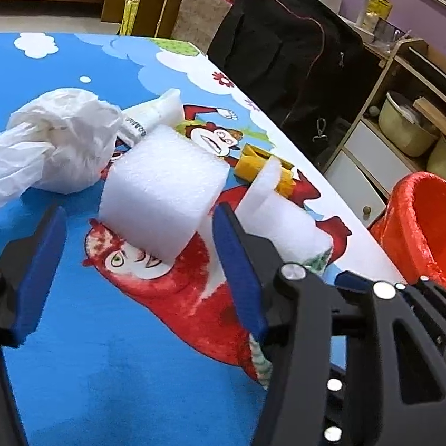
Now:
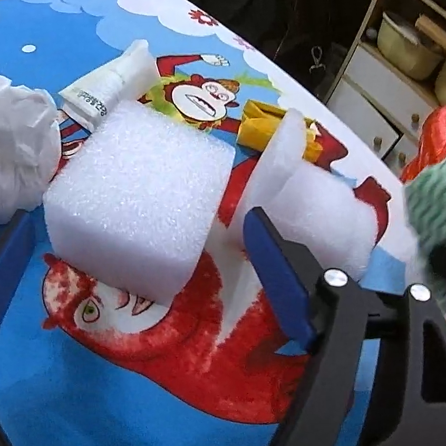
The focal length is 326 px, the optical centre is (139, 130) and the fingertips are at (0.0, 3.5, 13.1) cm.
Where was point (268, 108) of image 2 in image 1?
[260, 151]
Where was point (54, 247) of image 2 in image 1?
[99, 212]
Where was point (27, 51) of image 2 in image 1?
[84, 81]
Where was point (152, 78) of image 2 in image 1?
[179, 119]
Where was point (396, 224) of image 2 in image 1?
[355, 252]
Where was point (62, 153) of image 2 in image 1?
[111, 157]
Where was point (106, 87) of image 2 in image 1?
[146, 118]
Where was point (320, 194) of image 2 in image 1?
[288, 218]
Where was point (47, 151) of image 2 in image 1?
[108, 148]
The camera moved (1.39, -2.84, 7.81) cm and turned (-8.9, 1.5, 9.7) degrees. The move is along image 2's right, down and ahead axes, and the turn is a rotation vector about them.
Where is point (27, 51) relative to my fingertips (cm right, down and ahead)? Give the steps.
In image 1: (84, 81)
Lens distortion: too large to triangulate
Depth by eye ≈ 27.2 cm
Right of the camera ≈ -10.0 cm
Down from the camera ≈ -7.0 cm
From the fingertips = (right, down, depth) - fingertips = (-10.0, -7.0, 27.2) - (0.0, 3.5, 13.1) = (-10.0, -10.5, 14.1) cm
If I closed now, would that point be between the fingertips? no
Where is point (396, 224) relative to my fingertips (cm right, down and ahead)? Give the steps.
In image 1: (355, 252)
Lens distortion: large, but it has little effect on this depth
Corrected for the turn = (355, 252) rotated by (8.9, -1.5, -9.7) degrees = (348, 161)
Shift in y = 161 - 224 = -63 px
Pixels from centre = 161 - 130 = 31 px
Depth = (focal length × move down - pixels from centre × move ahead) / shift = (326 × (-2.84) - 31 × 7.81) / (-63) = (-925.84 - 242.11) / (-63) = -1167.95 / (-63) = 18.5 cm
Right of the camera ≈ 19.9 cm
Down from the camera ≈ 7.3 cm
From the fingertips = (right, down, depth) - fingertips = (19.9, 7.3, 18.5) - (0.0, 3.5, 13.1) = (19.9, 3.8, 5.4) cm
If I closed now, would that point be between the fingertips? no
